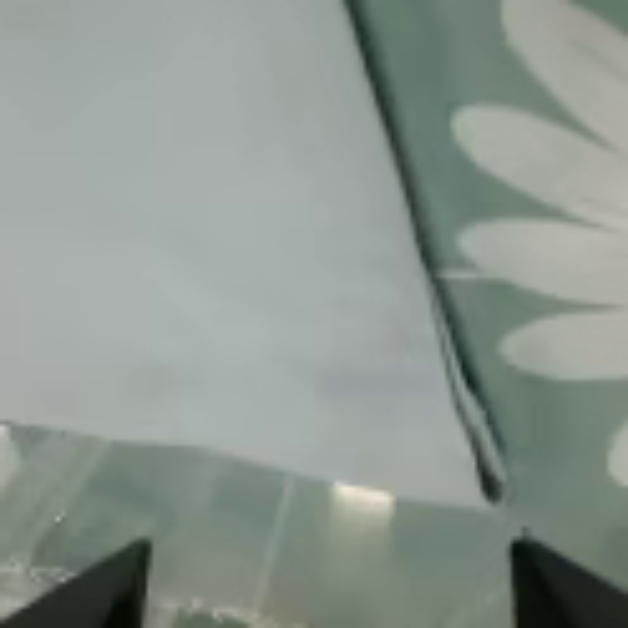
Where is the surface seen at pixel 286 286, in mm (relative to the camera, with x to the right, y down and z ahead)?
(-6, -6, 241)

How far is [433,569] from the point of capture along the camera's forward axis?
0.301 meters

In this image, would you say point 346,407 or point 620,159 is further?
point 346,407

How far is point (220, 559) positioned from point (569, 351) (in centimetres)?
16.2

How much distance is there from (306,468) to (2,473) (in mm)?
125

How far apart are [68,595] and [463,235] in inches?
3.76

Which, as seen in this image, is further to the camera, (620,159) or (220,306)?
(220,306)

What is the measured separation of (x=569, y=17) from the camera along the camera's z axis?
0.173 meters

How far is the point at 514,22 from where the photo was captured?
0.177 meters

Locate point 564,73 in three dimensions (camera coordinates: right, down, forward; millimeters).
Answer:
(39, -37, 179)

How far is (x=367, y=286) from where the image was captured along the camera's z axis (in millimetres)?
231

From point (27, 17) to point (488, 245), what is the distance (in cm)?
9.6

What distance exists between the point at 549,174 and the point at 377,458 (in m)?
0.102

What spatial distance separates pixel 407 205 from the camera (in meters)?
0.214

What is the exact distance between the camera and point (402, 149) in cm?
20.5

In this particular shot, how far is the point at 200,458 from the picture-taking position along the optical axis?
31.0 centimetres

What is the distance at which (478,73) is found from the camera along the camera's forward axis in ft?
0.610

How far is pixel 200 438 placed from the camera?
30.2 centimetres

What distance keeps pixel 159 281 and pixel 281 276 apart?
34 mm

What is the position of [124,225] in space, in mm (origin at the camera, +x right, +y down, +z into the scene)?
(-41, -19, 250)
